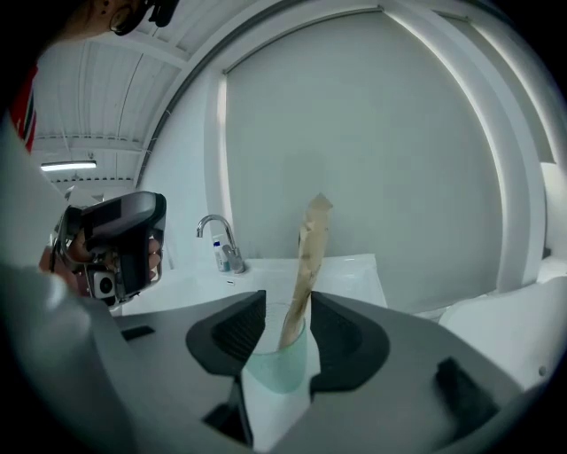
[request] What's the depth to the spot at pixel (168, 154) in inches? A rough figure will do. Just the number.
[reply] 41
[request] Tell me if the spot at pixel (363, 176) is nearer to the camera than 50 inches. Write 1 for yes and 0 for no.
[reply] 1
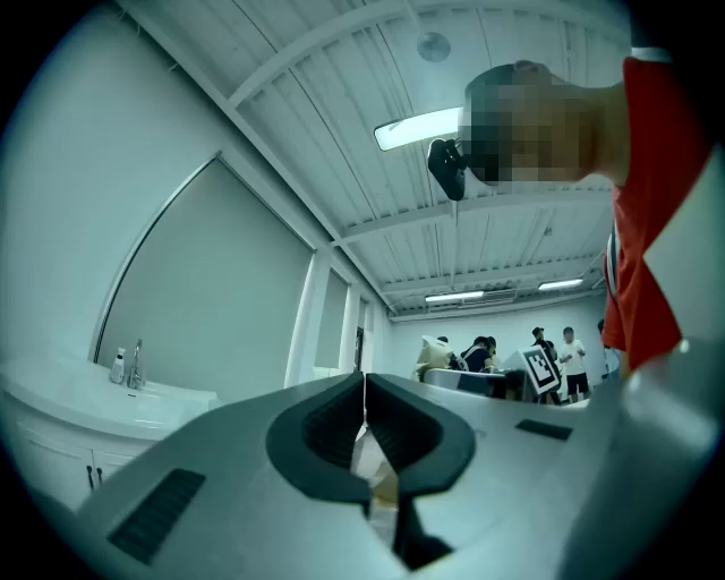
[request] What's the depth to the spot at pixel (468, 333) in inches? A rough figure will do. Just the number.
[reply] 149
[request] Tell me if the spot at pixel (308, 165) is nearer to the camera than 27 inches. Write 1 for yes and 0 for no.
[reply] 0
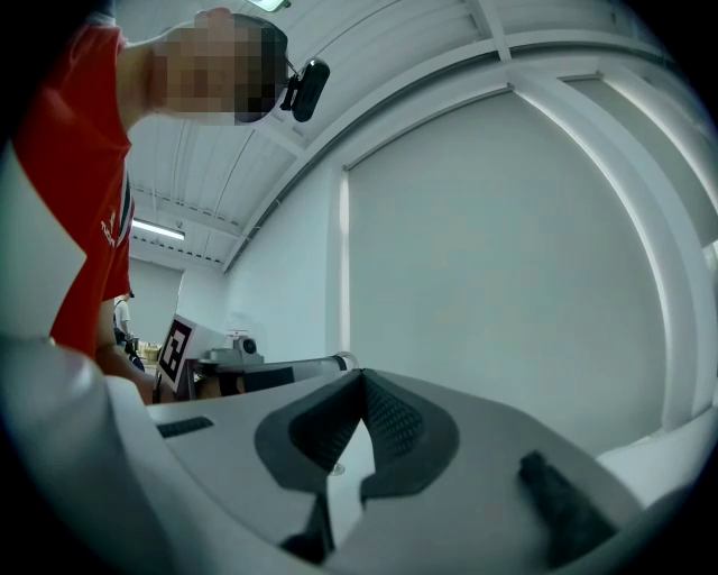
[request] What's the depth to the spot at pixel (489, 165) in inches? A rough figure will do. Just the number.
[reply] 25
[request] Tell me if the spot at pixel (429, 148) is nearer to the camera than 60 inches. Write 1 for yes and 0 for no.
[reply] 1
